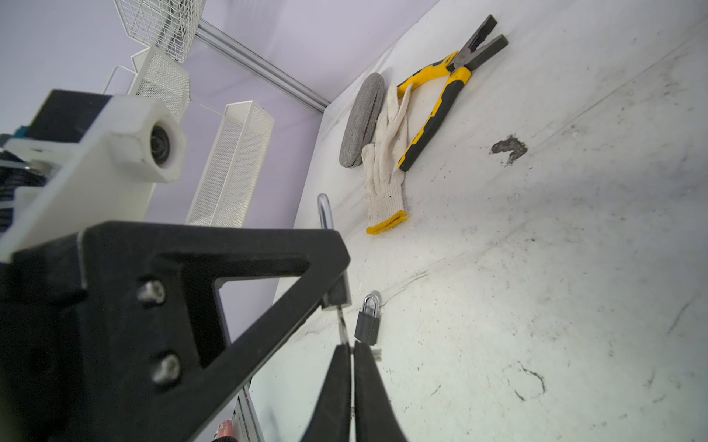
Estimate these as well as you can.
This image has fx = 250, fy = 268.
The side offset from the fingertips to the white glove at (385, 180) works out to 5.2 centimetres right.
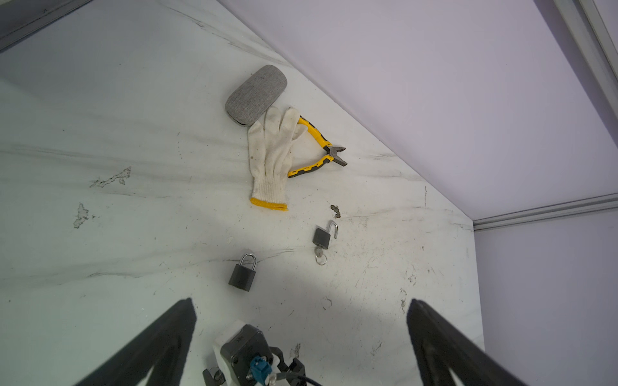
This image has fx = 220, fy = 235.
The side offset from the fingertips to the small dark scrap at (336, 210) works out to 7.5 centimetres right.
